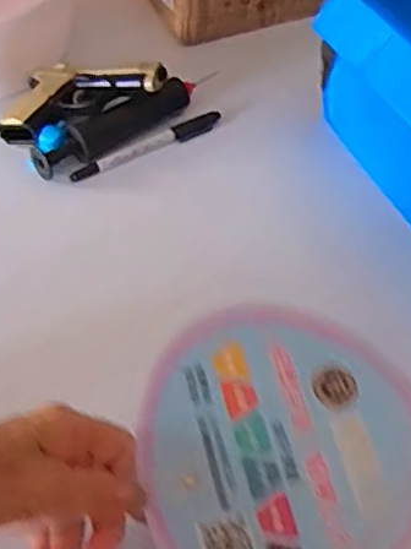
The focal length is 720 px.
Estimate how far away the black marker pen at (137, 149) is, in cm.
57.7
